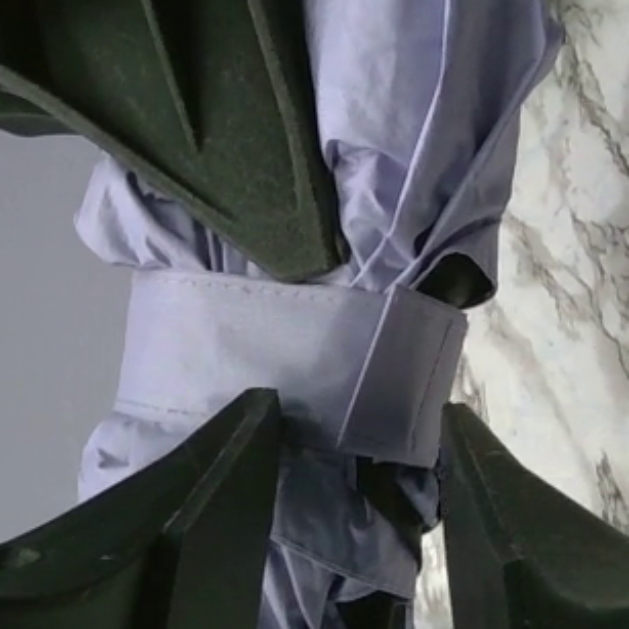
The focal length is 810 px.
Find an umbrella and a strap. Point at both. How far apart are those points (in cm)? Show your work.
Umbrella: at (431, 31), depth ≈ 14.5 cm
Strap: at (357, 363), depth ≈ 14.9 cm
Difference in the image plane ≈ 6.2 cm
Depth difference = 14.9 - 14.5 = 0.4 cm
Straight-line distance = sqrt(difference in the image plane^2 + depth difference^2) = sqrt(6.2^2 + 0.4^2) = 6.2 cm
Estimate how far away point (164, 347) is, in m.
0.162
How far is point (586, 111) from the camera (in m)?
0.510
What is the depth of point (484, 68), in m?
0.152
